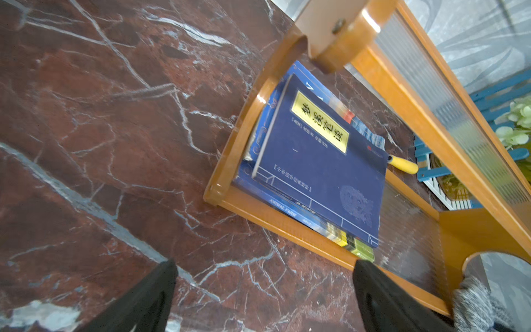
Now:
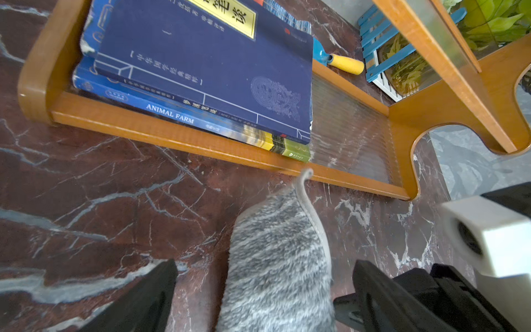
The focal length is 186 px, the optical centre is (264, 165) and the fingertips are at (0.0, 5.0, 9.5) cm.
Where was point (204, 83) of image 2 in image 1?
[312, 190]
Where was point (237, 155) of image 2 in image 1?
[319, 248]
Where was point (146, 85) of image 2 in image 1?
[279, 190]
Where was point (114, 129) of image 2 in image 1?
[247, 215]
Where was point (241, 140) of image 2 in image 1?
[323, 234]
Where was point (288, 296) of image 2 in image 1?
out of view
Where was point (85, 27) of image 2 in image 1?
[250, 143]
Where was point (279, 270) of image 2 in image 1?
out of view
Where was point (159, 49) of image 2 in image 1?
[289, 163]
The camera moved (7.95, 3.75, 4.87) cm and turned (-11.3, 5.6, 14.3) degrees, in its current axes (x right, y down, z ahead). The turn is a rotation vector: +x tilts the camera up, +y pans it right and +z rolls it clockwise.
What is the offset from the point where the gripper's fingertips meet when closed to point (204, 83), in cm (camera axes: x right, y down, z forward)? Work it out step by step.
Match in image 1: (312, 190)
Lens distortion: small
Without the rotation = (312, 190) rotated by (11.3, -5.6, -14.3) degrees = (293, 143)
Parallax in x = 293 - 204 = 89 px
Pixels from centre = 293 - 264 = 29 px
Depth = (focal length × move right - pixels from centre × move ahead) / parallax = (186 × 7.95 - 29 × 4.87) / 89 = (1478.7 - 141.23) / 89 = 1337.47 / 89 = 15.0 cm
Right of the camera ≈ -4.9 cm
Down from the camera ≈ -6.2 cm
Offset = (right, down, depth) - fingertips = (-4.9, -6.2, 15.0) - (0.0, 5.0, 9.5) = (-4.9, -11.2, 5.5) cm
Between the fingers? no
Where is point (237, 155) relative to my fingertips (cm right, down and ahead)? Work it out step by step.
Match in image 1: (319, 248)
Lens distortion: small
Without the rotation = (319, 248) rotated by (11.3, -5.6, -14.3) degrees = (310, 194)
Parallax in x = 310 - 237 = 73 px
Pixels from centre = 310 - 264 = 46 px
Depth = (focal length × move right - pixels from centre × move ahead) / parallax = (186 × 7.95 - 46 × 4.87) / 73 = (1478.7 - 224.02) / 73 = 1254.68 / 73 = 17.2 cm
Right of the camera = (x - centre x) × depth / focal length = (237 - 264) × 17.2 / 186 = -2.5 cm
Down from the camera = (y - centre y) × depth / focal length = (155 - 165) × 17.2 / 186 = -0.9 cm
Offset = (right, down, depth) - fingertips = (-2.5, -0.9, 17.2) - (0.0, 5.0, 9.5) = (-2.5, -5.9, 7.7) cm
Between the fingers? no
